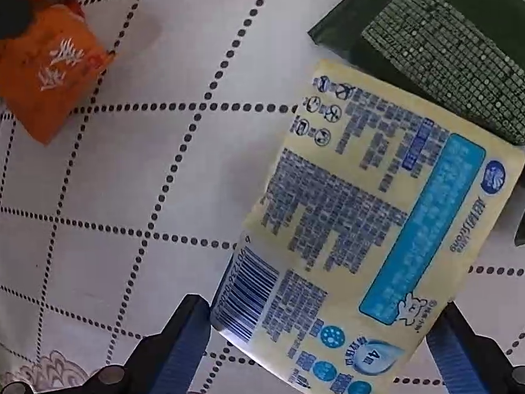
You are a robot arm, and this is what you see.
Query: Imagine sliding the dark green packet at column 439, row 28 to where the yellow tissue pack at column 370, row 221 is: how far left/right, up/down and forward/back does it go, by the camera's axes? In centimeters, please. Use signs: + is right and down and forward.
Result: [-2.9, +6.6, -2.0]
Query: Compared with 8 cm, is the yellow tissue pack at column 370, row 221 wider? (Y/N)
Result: N
